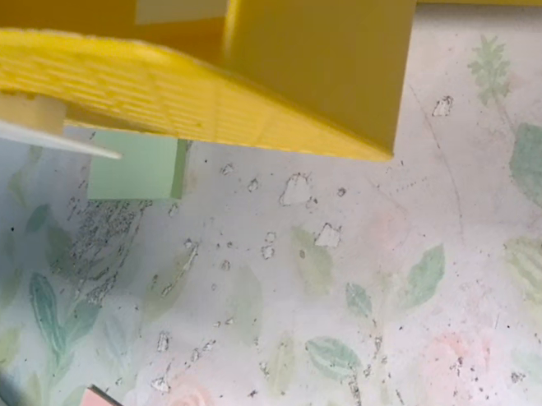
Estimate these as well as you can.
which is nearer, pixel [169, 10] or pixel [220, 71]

pixel [220, 71]

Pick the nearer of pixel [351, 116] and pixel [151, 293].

pixel [351, 116]

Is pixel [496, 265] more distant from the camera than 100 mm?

Yes.

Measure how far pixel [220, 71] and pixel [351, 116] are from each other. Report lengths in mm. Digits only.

36

